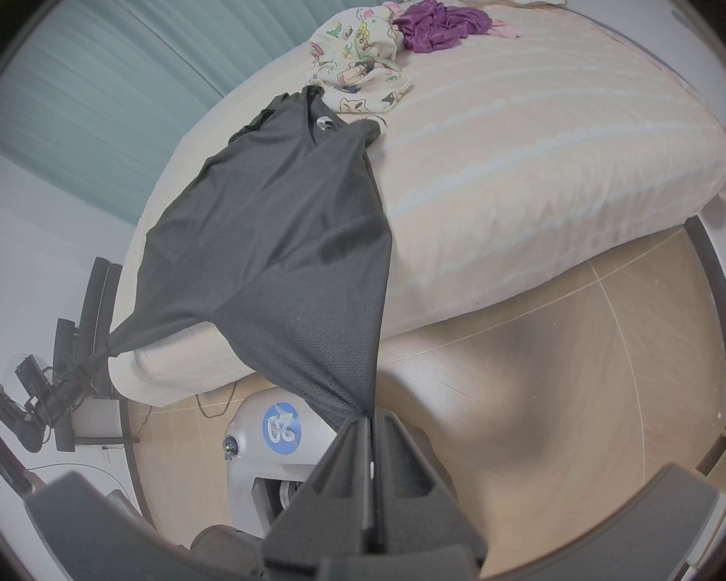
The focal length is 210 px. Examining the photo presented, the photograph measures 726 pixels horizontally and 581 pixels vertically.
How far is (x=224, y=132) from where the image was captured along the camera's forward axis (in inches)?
18.41

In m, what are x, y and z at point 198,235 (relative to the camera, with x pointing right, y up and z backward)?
(-0.266, 0.091, -0.294)

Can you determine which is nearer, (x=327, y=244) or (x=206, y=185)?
(x=327, y=244)

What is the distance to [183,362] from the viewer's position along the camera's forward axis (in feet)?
0.927

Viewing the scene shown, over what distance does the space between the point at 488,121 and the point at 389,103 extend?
124 mm

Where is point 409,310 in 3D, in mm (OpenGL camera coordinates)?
(53, -22, -244)

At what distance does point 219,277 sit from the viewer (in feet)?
0.690

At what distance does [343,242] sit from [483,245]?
0.123 m

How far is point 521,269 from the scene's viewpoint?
214 mm

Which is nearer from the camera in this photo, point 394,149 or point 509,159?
point 509,159

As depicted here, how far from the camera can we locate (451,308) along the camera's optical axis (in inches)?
10.44

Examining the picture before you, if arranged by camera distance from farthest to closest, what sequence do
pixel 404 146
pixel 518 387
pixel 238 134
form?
pixel 518 387 > pixel 238 134 > pixel 404 146

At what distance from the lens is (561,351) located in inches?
15.72

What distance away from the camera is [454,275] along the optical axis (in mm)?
203

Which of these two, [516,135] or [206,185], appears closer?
[516,135]

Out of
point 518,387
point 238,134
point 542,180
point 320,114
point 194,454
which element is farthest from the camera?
point 194,454

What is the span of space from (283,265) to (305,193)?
7.4 cm

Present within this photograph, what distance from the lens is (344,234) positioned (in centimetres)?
16.4

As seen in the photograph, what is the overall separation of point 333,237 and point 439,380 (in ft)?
1.594

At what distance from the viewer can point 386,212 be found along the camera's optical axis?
17.9 centimetres

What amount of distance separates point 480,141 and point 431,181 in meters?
0.070

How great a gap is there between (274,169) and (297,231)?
0.486 feet

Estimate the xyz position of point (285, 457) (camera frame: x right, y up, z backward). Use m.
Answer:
(-0.140, -0.295, -0.309)
